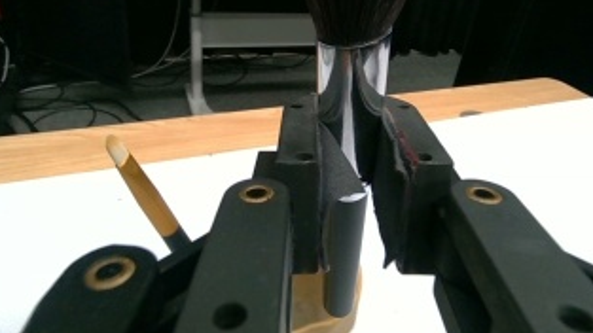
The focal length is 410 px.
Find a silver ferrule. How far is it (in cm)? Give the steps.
Pixel: (353, 67)
Opposite edges: (319, 105), (381, 105)
Apparent size = 381 − 319 = 62 px
Physical size ≈ 1.4 cm
Distance from the camera = focal length × physical size ÷ apparent size = 410 × 1.4 ÷ 62 = 9.3 cm
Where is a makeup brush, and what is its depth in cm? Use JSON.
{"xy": [158, 212], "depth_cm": 13.6}
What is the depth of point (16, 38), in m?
1.545
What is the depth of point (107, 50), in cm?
146.6
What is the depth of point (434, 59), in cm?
257.4
